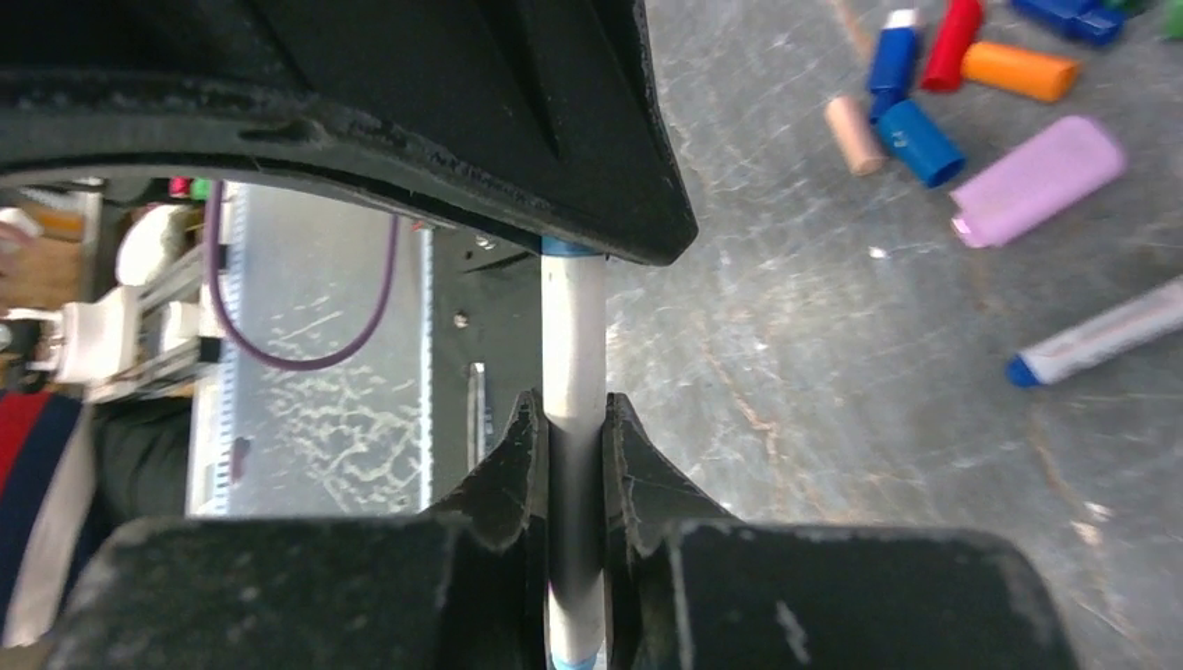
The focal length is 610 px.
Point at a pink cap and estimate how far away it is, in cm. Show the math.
Location: (1070, 159)
Edge pixels: (1014, 151), (1053, 213)
Apparent span = √((1053 - 1014)² + (213 - 151)²) = 73 px
Physical span ≈ 2.3 cm
Distance from the camera = focal length · physical span / apparent span = 610 · 2.3 / 73 = 19.2 cm
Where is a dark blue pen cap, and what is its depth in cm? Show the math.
Location: (914, 138)
Edge pixels: (887, 111), (952, 176)
Apparent span = √((952 - 887)² + (176 - 111)²) = 92 px
Physical span ≈ 3.3 cm
Distance from the camera = focal length · physical span / apparent span = 610 · 3.3 / 92 = 21.9 cm
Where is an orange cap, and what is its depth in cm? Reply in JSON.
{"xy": [1037, 76], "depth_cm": 19.2}
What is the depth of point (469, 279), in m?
0.384
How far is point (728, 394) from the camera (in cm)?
26.3
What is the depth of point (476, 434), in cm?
36.5
